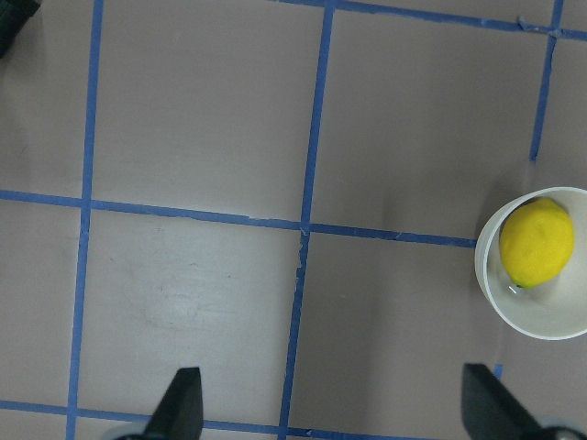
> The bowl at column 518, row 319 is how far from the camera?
43.7 centimetres.
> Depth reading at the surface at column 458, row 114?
46.2 centimetres.
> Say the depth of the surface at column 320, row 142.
46.1 centimetres.
